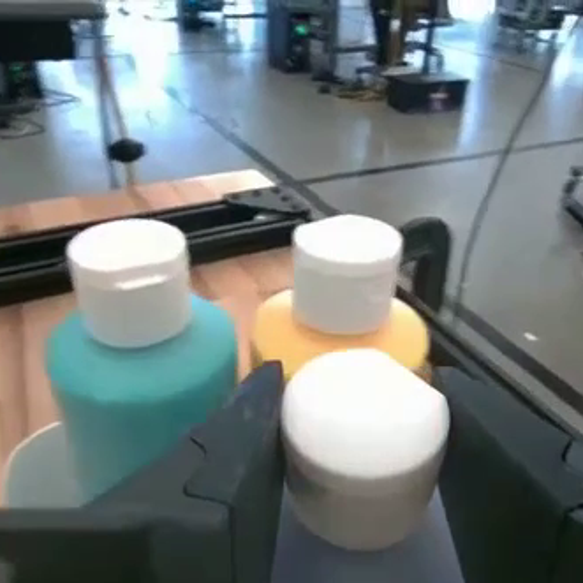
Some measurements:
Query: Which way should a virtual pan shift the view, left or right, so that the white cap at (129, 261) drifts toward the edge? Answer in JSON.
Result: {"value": "right"}
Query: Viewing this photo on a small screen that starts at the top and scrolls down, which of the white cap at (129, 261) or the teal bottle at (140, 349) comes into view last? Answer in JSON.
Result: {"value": "the teal bottle"}
